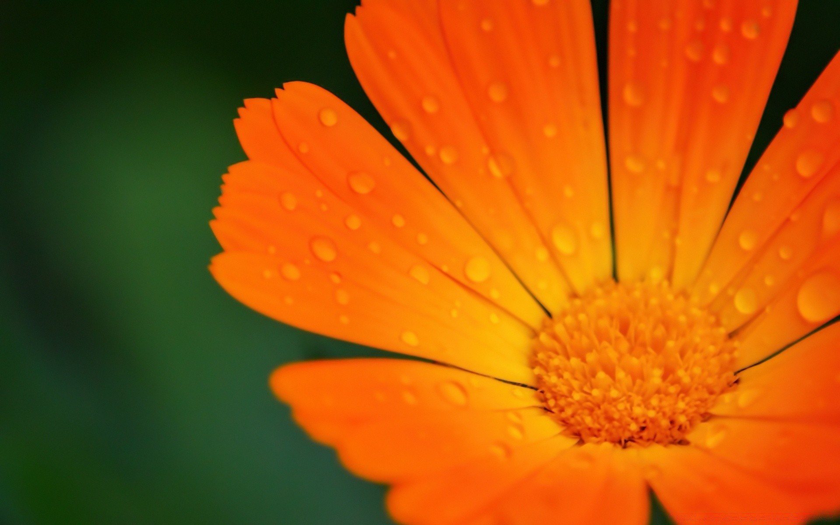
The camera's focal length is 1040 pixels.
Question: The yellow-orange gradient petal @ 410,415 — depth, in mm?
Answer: 68 millimetres

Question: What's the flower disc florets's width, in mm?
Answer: 15 millimetres

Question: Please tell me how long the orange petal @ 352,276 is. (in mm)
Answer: 26 millimetres

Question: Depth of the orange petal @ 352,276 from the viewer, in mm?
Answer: 77 millimetres

